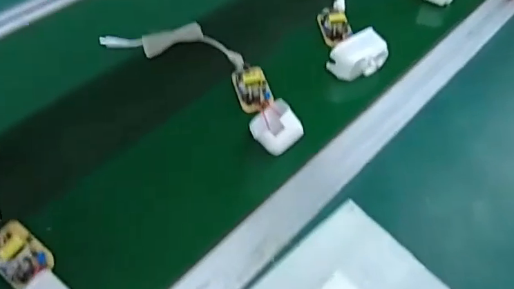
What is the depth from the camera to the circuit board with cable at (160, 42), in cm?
59.0
